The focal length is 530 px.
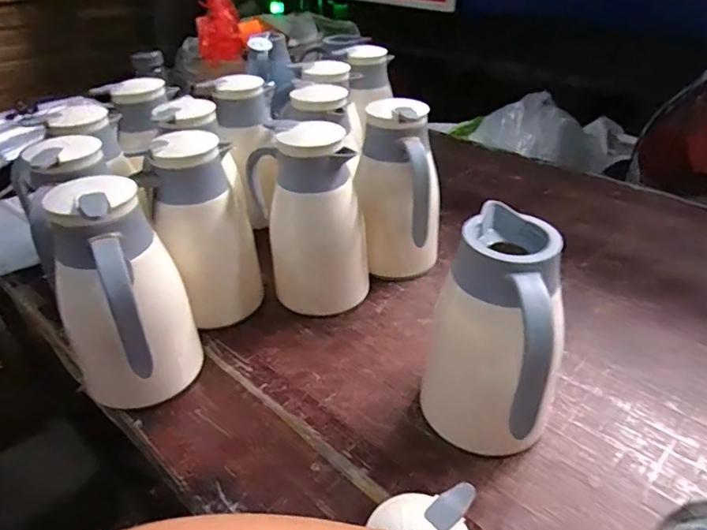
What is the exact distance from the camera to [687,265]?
88.0 cm

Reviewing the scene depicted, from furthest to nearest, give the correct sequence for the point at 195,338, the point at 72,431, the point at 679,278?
1. the point at 72,431
2. the point at 679,278
3. the point at 195,338

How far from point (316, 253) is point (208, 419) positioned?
24.5 cm

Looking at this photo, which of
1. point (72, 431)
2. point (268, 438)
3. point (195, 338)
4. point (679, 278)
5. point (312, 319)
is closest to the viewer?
point (268, 438)

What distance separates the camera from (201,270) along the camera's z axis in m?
0.67

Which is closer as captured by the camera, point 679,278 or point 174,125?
point 174,125

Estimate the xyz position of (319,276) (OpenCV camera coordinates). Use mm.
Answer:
(-46, 15, 711)

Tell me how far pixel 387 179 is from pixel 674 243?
54.9 cm

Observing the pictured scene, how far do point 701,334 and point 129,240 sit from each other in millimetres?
729

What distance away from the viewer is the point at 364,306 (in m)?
0.76

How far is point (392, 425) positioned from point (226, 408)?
19.0 cm

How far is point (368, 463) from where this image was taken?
54.9 centimetres

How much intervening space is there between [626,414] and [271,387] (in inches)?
16.05

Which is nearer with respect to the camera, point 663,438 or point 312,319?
point 663,438

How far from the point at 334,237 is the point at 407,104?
0.21 meters

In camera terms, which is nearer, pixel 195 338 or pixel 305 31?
pixel 195 338

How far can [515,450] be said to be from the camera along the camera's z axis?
21.81 inches

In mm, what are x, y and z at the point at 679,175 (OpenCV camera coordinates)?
(768, -211, 1264)

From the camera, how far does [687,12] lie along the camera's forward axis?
1.61m

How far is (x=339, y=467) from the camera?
54.4 centimetres

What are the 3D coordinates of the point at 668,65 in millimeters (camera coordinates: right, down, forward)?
(1030, -655, 1747)

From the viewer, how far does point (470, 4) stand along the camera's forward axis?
2.01m

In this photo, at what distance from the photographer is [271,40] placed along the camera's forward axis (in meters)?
1.18
